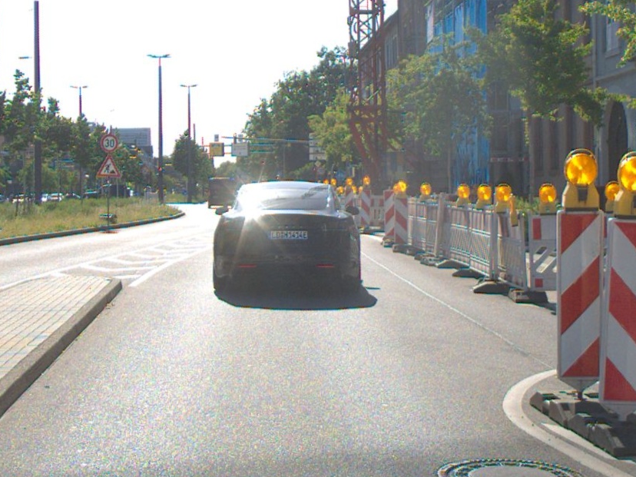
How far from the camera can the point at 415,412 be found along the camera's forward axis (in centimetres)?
813

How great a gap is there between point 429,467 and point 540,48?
2569cm

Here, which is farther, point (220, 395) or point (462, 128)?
point (462, 128)

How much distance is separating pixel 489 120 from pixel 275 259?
98.1 feet

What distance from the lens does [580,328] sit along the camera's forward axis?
8.01 m

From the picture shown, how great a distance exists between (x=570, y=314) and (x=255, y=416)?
6.94ft

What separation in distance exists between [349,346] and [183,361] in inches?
67.2

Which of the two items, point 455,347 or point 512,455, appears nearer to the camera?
point 512,455

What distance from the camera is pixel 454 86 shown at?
43.2 metres

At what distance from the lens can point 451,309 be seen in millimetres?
14221

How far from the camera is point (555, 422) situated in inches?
308

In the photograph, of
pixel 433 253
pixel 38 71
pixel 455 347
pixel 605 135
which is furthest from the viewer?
pixel 38 71

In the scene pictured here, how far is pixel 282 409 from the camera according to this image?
8.19m

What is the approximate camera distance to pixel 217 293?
16068 millimetres

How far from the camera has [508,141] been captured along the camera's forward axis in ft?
155

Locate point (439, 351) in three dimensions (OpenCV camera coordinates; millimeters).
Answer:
(1057, 934, 10892)

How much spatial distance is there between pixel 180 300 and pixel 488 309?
3.75 metres

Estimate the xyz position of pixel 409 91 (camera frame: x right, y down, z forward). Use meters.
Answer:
(3.26, -4.98, 44.04)

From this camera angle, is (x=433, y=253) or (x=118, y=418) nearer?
(x=118, y=418)

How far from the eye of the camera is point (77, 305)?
529 inches

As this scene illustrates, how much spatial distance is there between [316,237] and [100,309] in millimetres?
3205

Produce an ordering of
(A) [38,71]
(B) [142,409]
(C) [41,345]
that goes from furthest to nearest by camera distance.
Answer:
(A) [38,71]
(C) [41,345]
(B) [142,409]

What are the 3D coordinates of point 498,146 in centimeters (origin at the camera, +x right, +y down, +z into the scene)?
(765, -374, 5281)
